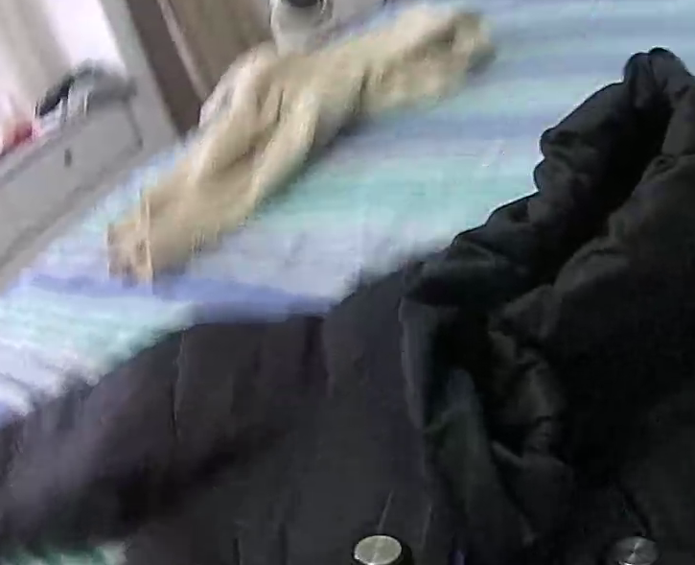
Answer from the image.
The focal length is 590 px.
Work out how far the point at (67, 145) is from the camera's viewpoint. (in mm) Answer in a sentence.
From the lens, the point at (67, 145) is about 1798 mm away.
Where along the depth axis is the point at (260, 81), counting from the camera? (in mm) Answer in a sentence.
The point at (260, 81) has a depth from the camera of 778 mm.
Checking: how far is the point at (174, 239) from the point at (609, 296)? (in mm) Answer in a sentence.
The point at (609, 296) lies at a distance from the point at (174, 239) of about 527 mm.
is the point at (262, 30) nearer to camera compared to the point at (609, 296)
no
